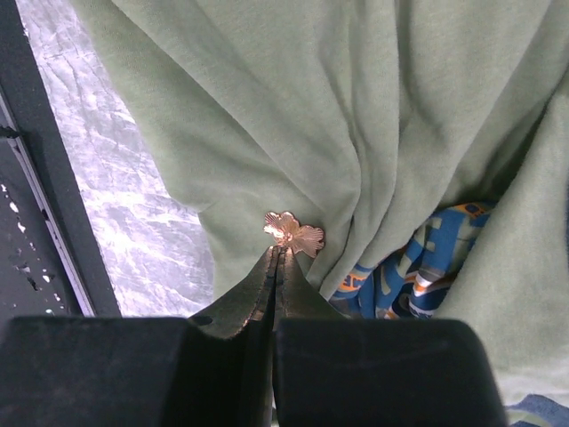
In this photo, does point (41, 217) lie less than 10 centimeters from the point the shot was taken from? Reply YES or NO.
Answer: NO
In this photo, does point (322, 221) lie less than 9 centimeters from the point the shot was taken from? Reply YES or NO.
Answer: NO
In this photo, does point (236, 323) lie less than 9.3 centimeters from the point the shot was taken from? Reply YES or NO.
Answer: YES
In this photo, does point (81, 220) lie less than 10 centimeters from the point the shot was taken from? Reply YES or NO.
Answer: NO
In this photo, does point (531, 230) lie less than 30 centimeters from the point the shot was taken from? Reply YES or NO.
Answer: YES
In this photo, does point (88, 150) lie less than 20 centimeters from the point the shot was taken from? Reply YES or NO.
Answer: YES
